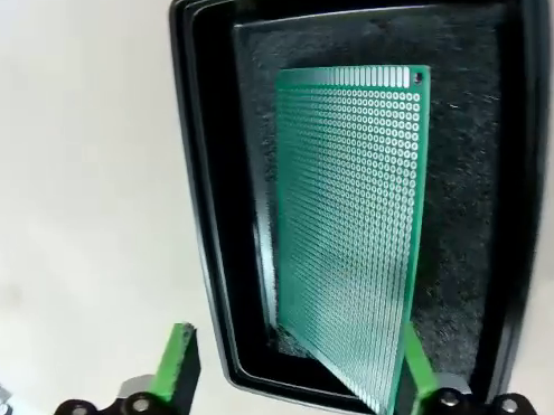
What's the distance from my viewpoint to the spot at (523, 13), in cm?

9.9 centimeters

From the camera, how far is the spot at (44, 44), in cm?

22.5 centimeters

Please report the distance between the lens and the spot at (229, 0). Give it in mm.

139 millimeters

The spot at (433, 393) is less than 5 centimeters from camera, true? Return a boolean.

False

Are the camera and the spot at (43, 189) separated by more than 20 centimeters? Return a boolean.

True

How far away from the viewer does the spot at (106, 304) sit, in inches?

10.8 inches

